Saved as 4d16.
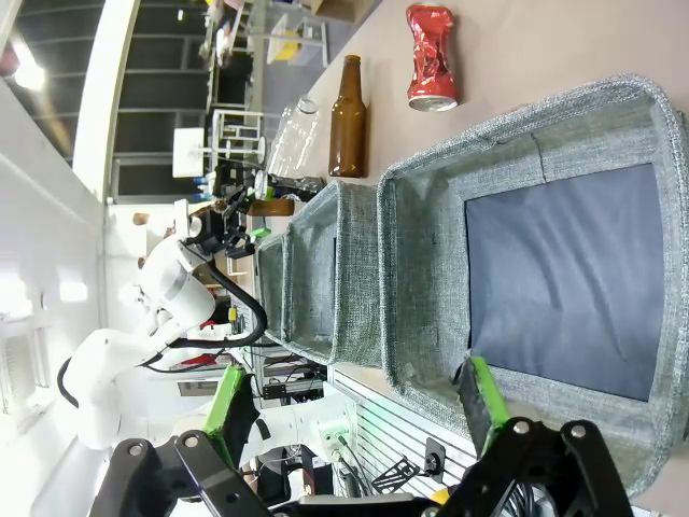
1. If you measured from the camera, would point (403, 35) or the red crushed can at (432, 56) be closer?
red crushed can at (432, 56)
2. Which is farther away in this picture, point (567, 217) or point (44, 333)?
point (44, 333)
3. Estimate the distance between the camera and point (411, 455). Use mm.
741
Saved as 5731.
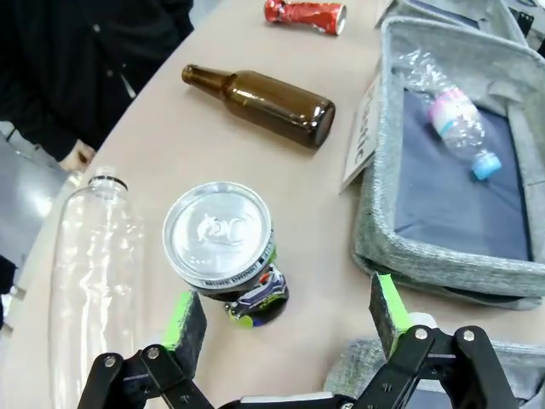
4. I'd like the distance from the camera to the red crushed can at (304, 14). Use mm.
409
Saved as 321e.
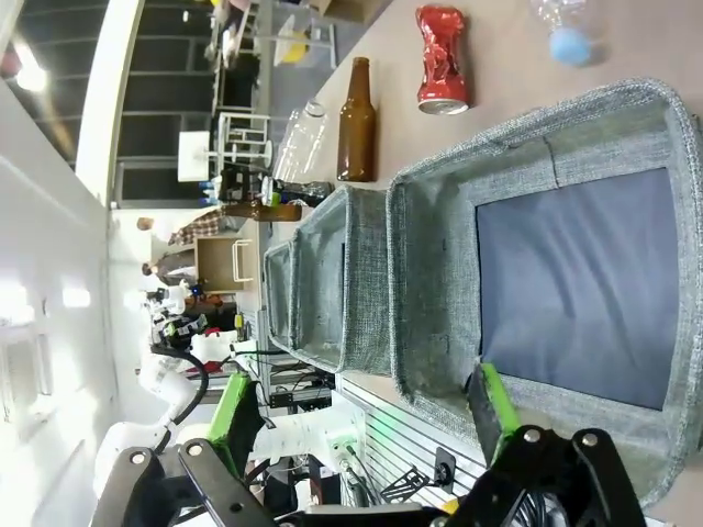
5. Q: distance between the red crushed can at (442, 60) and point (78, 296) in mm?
4354
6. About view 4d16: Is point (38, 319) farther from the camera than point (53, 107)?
No
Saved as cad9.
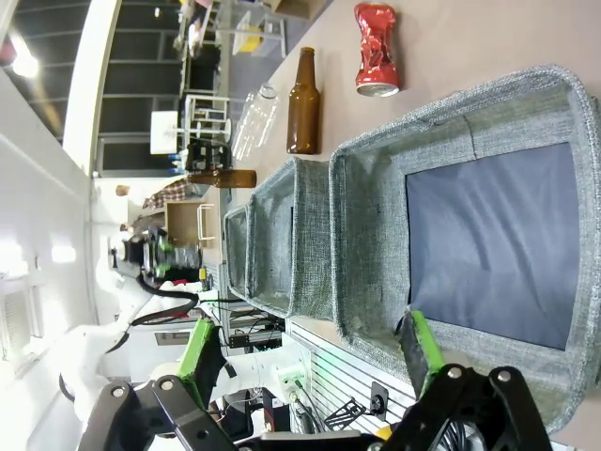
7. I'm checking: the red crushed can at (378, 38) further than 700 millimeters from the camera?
No
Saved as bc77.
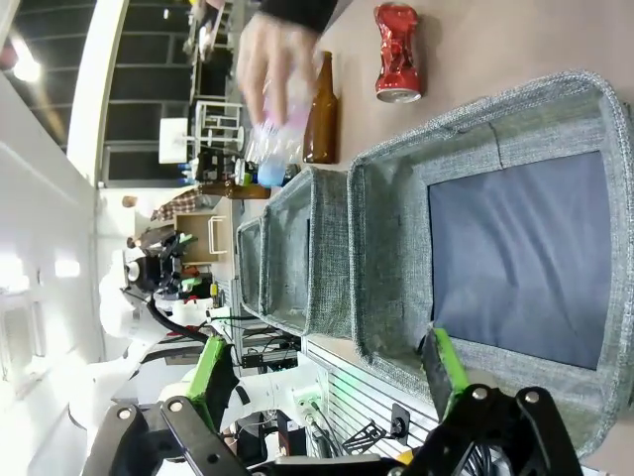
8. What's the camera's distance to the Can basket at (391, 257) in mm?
403
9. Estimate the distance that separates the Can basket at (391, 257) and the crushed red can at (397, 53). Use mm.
234
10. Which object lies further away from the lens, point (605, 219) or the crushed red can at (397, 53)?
crushed red can at (397, 53)
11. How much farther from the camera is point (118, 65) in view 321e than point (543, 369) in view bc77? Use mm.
4137
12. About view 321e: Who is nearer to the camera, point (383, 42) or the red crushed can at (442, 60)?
red crushed can at (442, 60)
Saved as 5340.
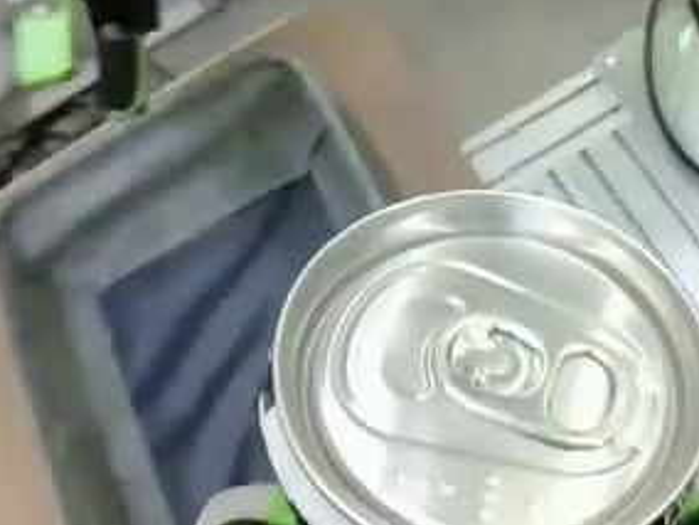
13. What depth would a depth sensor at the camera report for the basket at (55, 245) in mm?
541
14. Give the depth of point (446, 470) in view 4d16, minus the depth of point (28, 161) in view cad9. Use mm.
-1957
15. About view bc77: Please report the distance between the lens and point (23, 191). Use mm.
2445
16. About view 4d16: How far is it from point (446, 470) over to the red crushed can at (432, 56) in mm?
652
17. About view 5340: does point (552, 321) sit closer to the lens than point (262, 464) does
Yes
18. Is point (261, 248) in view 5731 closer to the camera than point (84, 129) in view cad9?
Yes
